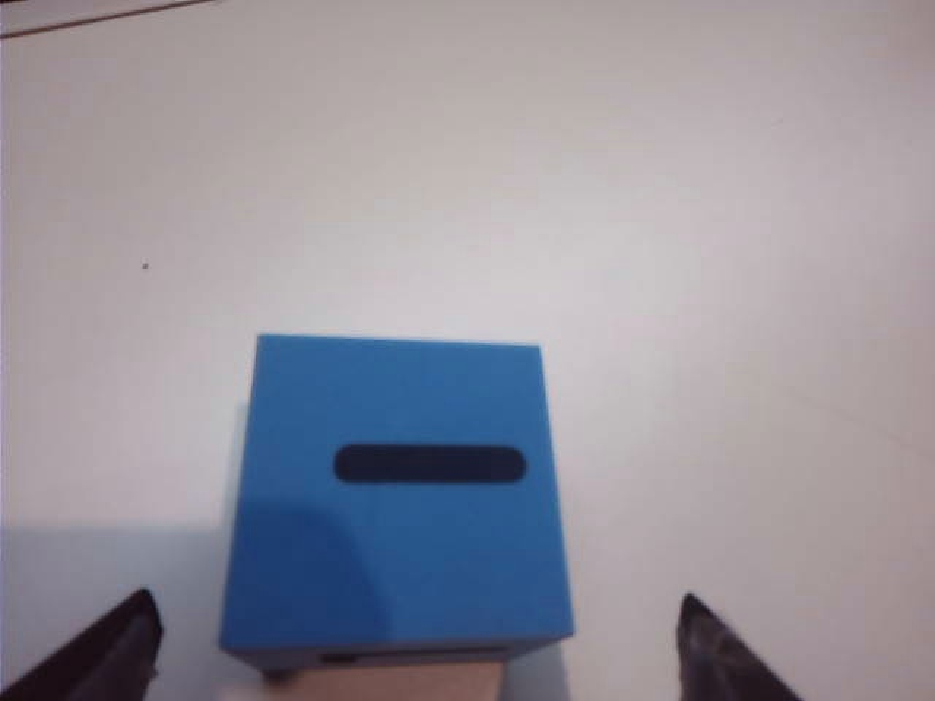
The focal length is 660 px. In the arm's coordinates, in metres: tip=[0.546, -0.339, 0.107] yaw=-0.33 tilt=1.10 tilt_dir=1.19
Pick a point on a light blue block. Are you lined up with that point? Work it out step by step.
Light blue block: pixel (395, 495)
Spot straight below the gripper: (414, 619)
Gap right in the picture ~ -0.005 m
Gap up in the picture ~ 0.017 m
Picture right, in the arm's axes = (cos(yaw), sin(yaw)) = (cos(-0.33), sin(-0.33)) = (0.946, -0.324)
Picture up, in the arm's axes = (-sin(yaw), cos(yaw)) = (0.324, 0.946)
Move = gap right * picture right + gap up * picture up = -0.005 * (0.946, -0.324) + 0.017 * (0.324, 0.946) = (0.001, 0.018) m
New position = tip + move = (0.546, -0.339) + (0.001, 0.018) = (0.547, -0.321) m
Length of the move = sqrt(0.001**2 + 0.018**2) = 0.018 m
Lined up (within 0.02 m)? 0.018 < 0.02, so yes
